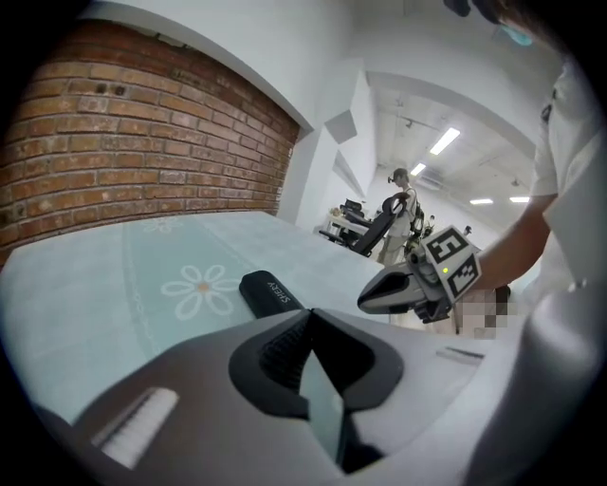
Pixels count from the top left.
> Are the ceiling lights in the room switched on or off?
The ceiling lights are switched on.
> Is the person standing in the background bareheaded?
No, they're wearing headgear.
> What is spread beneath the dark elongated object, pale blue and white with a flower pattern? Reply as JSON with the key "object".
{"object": "tablecloth"}
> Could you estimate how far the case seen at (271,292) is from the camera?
Approximately 0.21 m.
